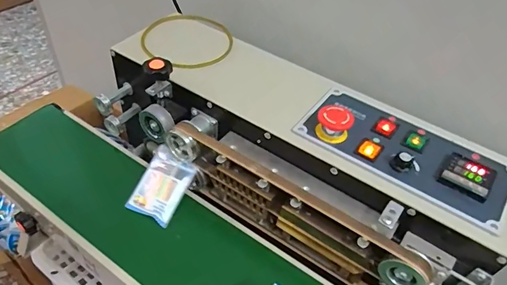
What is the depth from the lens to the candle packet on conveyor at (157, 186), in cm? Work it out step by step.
Edge pixels: (165, 144), (127, 209)
Real size across the view ≈ 10.0 cm
Apparent size = √((165 - 127)² + (209 - 144)²) = 75 px
Focal length ≈ 390 px
Depth = focal length × real size / apparent size = 390 × 10.0 / 75 = 52.0 cm
